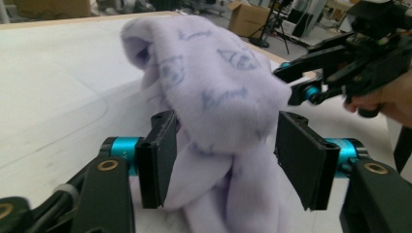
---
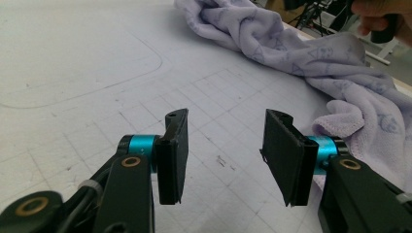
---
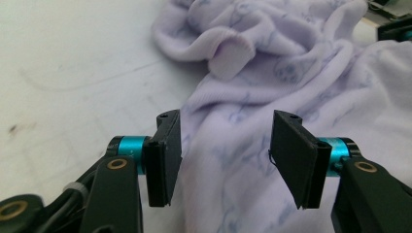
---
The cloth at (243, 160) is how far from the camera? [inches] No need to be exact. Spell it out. Five inches
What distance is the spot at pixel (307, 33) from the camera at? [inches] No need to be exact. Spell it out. Eight inches
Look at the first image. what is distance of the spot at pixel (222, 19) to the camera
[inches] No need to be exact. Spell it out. One hundred fifteen inches
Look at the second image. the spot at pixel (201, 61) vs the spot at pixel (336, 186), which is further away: The spot at pixel (201, 61)
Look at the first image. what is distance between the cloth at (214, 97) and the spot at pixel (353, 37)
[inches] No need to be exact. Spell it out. Eight inches
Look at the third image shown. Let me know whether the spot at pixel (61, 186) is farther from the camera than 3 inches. Yes
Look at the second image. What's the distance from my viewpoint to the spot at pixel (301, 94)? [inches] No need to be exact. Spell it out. Ten inches
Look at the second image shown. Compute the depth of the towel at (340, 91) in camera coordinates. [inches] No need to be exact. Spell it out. Nine inches
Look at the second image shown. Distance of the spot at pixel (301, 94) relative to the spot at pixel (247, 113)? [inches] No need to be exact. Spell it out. Four inches
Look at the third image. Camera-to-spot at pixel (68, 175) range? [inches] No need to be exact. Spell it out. Four inches
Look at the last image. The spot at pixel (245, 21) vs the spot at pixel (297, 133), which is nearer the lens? The spot at pixel (297, 133)
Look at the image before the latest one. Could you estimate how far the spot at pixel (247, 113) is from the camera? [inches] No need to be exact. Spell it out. Eight inches
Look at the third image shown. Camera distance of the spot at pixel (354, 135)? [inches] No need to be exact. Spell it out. Seven inches
